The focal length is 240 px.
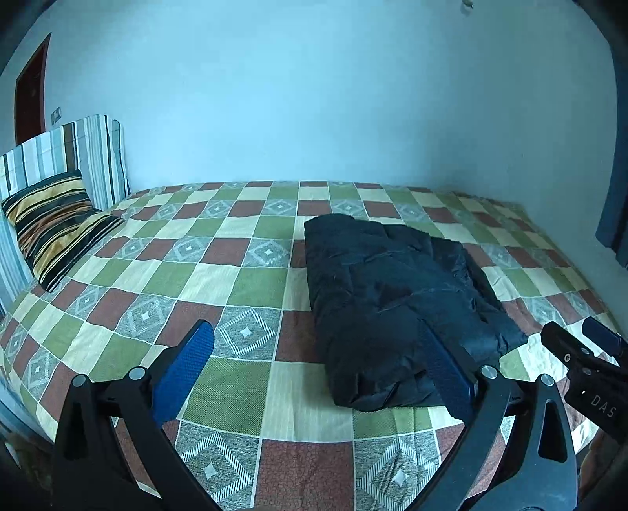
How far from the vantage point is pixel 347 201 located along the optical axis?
29.53 inches

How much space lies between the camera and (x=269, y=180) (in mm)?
936

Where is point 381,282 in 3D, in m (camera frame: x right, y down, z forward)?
(0.088, 0.032, 0.305)

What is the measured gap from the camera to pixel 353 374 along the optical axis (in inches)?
8.91

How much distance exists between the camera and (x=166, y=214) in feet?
2.35

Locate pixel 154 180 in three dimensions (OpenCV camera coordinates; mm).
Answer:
(-788, -382, 972)

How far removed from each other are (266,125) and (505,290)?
938 mm

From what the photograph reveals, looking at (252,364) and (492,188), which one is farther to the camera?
(492,188)

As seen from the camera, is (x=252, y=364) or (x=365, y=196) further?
(x=365, y=196)

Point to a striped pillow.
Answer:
(54, 224)

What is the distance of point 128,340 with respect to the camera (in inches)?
12.26

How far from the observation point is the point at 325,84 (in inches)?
28.78

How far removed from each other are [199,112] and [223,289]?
82.3 centimetres

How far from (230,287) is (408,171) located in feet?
2.58

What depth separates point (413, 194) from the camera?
0.81m

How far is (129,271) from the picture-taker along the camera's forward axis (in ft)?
1.54

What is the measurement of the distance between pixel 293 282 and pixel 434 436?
358 mm
